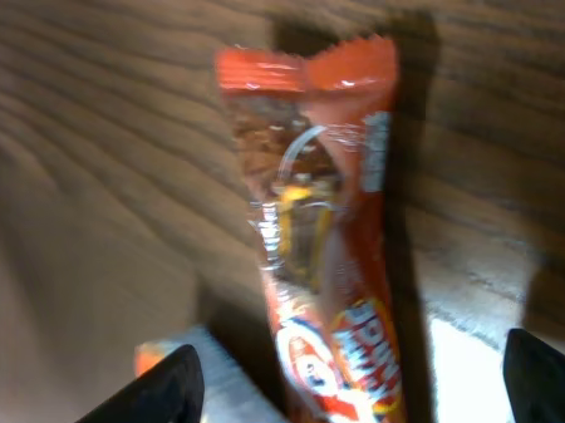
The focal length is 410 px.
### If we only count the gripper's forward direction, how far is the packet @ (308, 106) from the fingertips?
1.1 inches

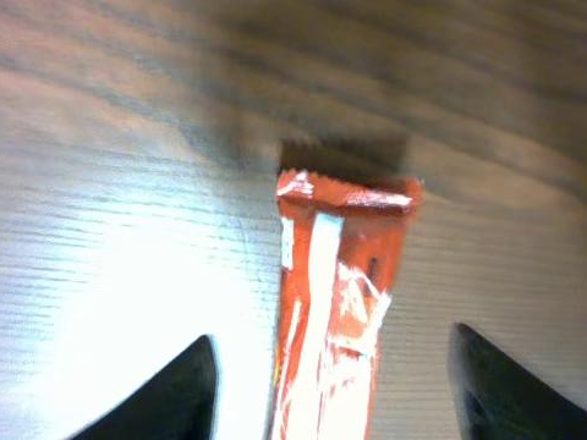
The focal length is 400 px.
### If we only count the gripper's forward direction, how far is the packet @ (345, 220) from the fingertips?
2.1 inches

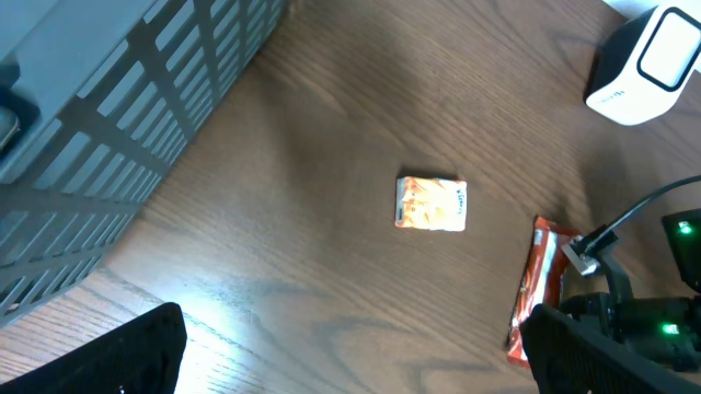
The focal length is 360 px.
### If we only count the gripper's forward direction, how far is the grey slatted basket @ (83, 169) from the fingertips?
3.5 inches

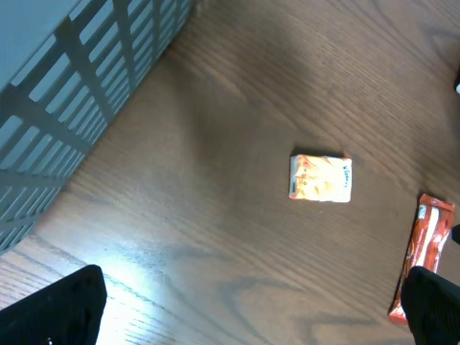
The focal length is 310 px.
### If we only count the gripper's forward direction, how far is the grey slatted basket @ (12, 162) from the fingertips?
3.5 inches

